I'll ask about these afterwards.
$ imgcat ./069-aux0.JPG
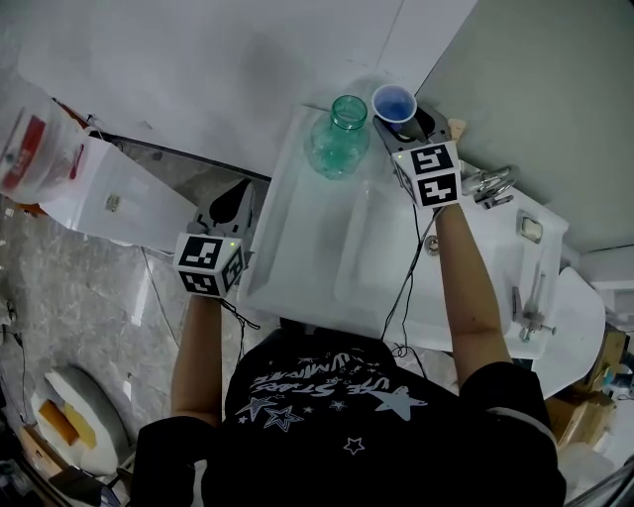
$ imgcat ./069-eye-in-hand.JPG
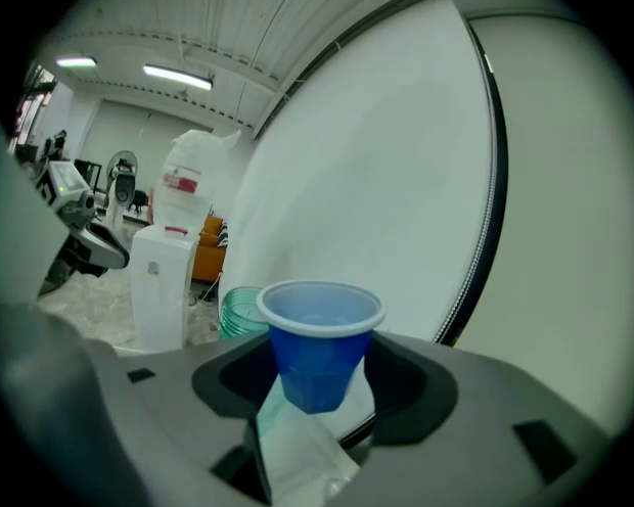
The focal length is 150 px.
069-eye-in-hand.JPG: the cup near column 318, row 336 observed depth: 2.3 in
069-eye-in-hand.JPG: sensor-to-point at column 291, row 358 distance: 2.6 in
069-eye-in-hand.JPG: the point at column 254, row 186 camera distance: 45.3 in
